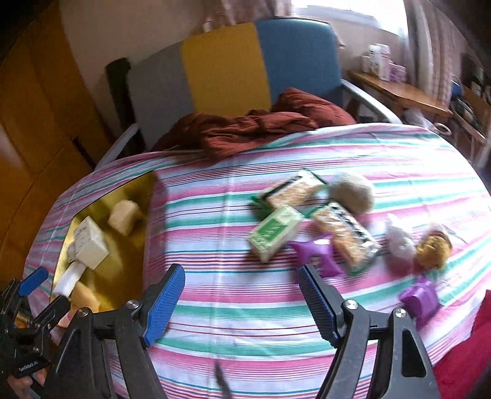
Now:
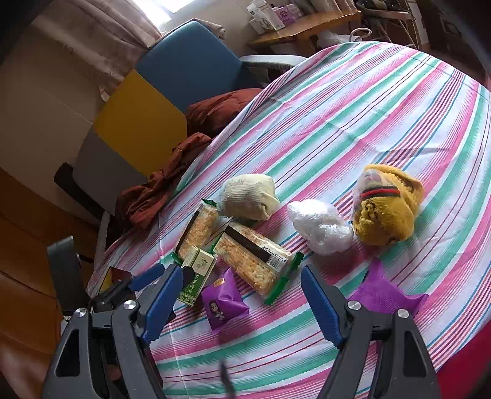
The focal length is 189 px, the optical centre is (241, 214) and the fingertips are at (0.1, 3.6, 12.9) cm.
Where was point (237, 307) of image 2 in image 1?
[334, 268]
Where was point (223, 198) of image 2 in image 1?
[338, 180]
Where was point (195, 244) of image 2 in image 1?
[291, 200]
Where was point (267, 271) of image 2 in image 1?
[364, 251]
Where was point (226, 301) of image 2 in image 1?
[329, 260]
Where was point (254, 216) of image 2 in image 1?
[356, 207]
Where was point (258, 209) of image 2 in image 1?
[366, 204]
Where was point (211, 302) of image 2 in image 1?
[314, 256]
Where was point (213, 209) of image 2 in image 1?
[319, 182]
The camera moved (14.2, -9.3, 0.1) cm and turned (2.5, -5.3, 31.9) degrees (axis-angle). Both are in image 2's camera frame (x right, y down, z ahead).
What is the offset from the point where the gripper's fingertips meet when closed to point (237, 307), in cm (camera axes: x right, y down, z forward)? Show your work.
Same point in image 1: (334, 268)
Lens distortion: too large to triangulate
Estimated depth: about 17.1 cm
Right of the camera: about -0.4 cm
Down from the camera: about 9.2 cm
From the fingertips = (right, down, depth) - fingertips = (-0.4, 9.2, 17.1) - (0.1, 3.6, 12.9) = (-0.5, 5.6, 4.2) cm
Between the fingers? no
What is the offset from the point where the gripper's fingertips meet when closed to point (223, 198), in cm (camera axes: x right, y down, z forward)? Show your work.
Same point in image 1: (338, 180)
Lens distortion: too large to triangulate
Estimated depth: about 23.4 cm
Right of the camera = (x - centre x) * depth / focal length = (223 - 241) * 23.4 / 189 = -2.2 cm
Down from the camera = (y - centre y) * depth / focal length = (198 - 214) * 23.4 / 189 = -2.0 cm
From the fingertips = (right, down, depth) - fingertips = (-2.2, -2.0, 23.4) - (0.1, 3.6, 12.9) = (-2.3, -5.6, 10.5) cm
Between the fingers? no
